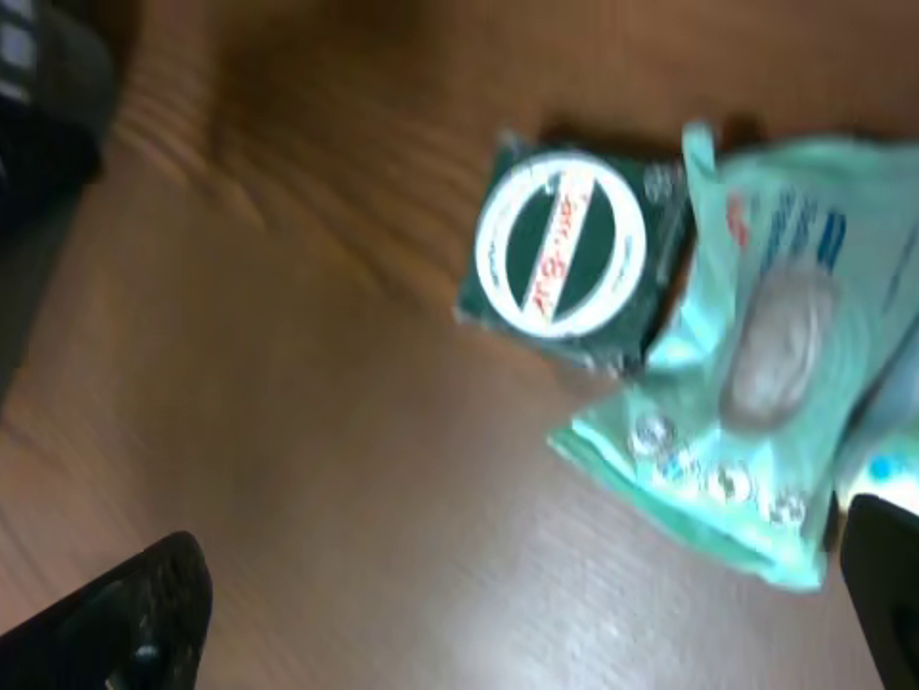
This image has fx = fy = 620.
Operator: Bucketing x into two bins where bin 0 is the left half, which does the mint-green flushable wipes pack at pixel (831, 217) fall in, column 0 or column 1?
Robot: Column 1
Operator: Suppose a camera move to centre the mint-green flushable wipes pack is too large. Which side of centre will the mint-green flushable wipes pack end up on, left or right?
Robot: Left
